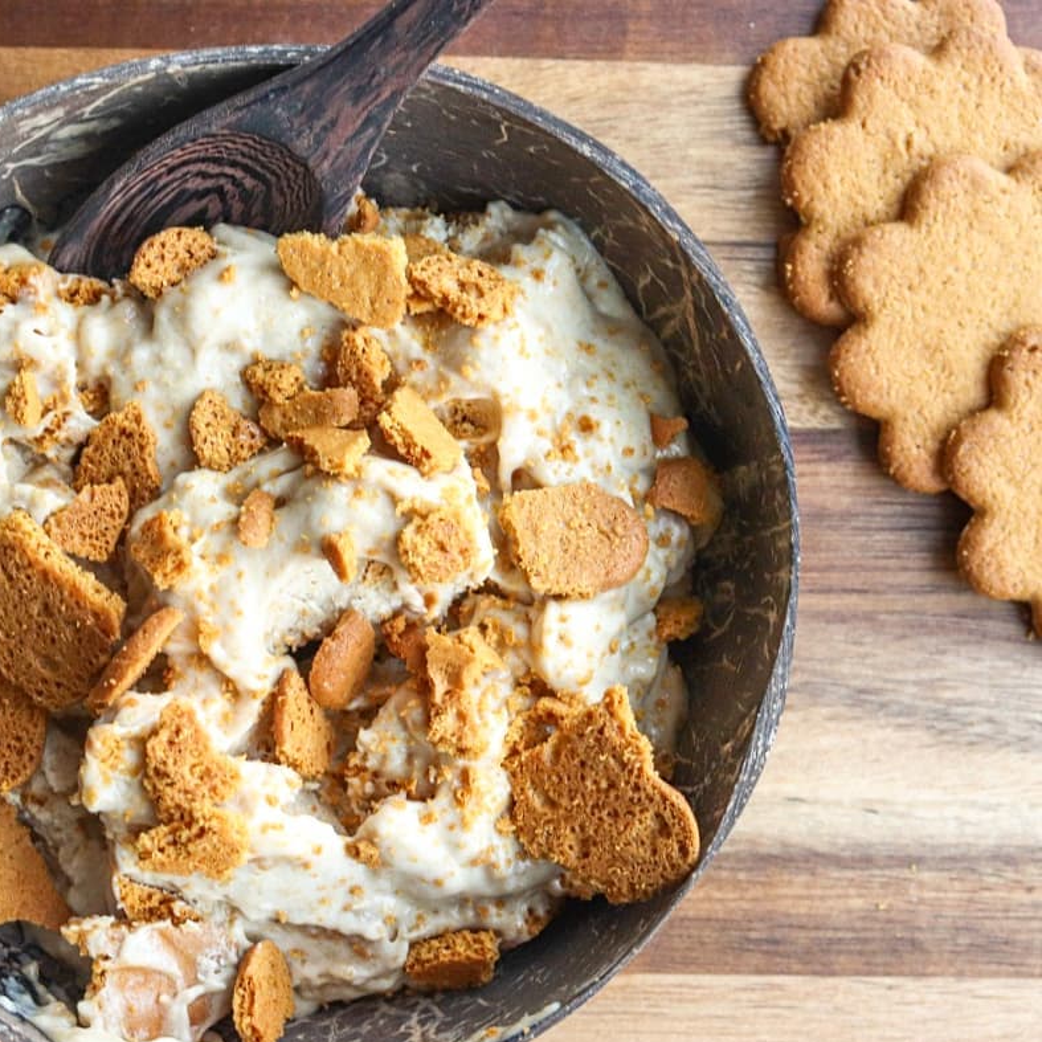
Prompt: Is the breadth of the crumbled cookie piece at pixel (603, 805) smaller than 1cm? Return a boolean.
Response: False

Prompt: What's the camera depth reading for the crumbled cookie piece at pixel (603, 805)?
Response: 28.5cm

